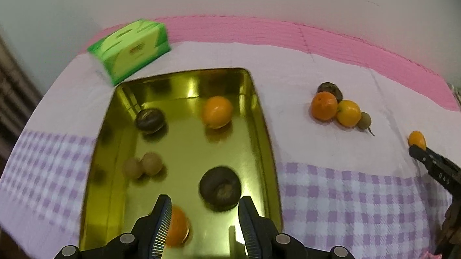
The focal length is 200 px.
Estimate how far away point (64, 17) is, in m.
0.45
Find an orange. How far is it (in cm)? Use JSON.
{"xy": [323, 107], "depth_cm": 22.0}
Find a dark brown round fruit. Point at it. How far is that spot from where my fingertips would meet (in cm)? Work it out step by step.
Where the fingertips would meet: pixel (203, 201), depth ≈ 13.1 cm
Dark brown round fruit: pixel (220, 185), depth ≈ 18.2 cm
Ahead = object depth - fingertip depth = 18.2 - 13.1 = 5.1 cm
Right of the fingertips ≈ 1.5 cm
Down from the fingertips ≈ -0.1 cm
Straight-line distance = sqrt(ahead^2 + right^2 + down^2) = sqrt(5.1^2 + 1.5^2 + (-0.1)^2) = 5.3 cm
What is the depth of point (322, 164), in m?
0.21
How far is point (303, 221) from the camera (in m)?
0.18
